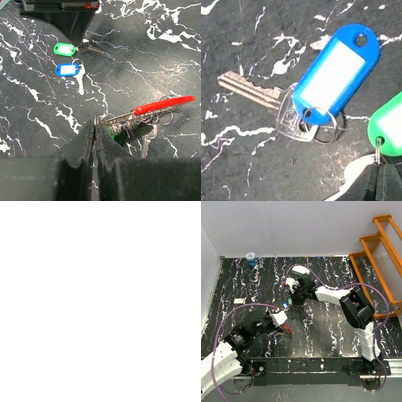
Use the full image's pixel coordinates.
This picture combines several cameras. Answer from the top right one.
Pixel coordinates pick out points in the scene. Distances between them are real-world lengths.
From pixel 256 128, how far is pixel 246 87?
0.062ft

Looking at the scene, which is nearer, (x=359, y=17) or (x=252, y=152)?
(x=359, y=17)

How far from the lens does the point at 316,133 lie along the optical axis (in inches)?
6.46

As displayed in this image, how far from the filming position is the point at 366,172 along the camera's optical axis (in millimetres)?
129

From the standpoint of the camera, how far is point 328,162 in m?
0.162

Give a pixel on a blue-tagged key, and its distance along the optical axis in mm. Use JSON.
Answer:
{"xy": [330, 81], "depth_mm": 157}

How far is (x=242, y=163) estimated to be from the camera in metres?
0.178

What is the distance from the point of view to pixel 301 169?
6.59 inches

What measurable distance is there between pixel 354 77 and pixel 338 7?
0.105ft

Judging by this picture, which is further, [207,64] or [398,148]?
[207,64]

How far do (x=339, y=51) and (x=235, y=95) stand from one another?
2.16 inches

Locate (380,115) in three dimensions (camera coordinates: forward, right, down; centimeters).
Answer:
(15.1, 3.4, 0.6)

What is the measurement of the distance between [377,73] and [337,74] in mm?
17

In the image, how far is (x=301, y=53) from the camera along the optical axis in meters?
0.166

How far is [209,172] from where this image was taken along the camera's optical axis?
7.29 inches

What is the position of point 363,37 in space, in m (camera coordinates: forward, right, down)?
(0.155, 0.027, -0.027)

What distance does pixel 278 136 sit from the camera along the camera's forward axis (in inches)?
6.75
